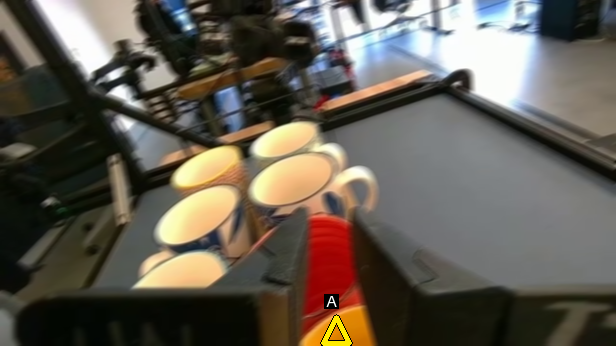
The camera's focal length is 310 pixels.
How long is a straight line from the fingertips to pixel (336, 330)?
9.6 centimetres
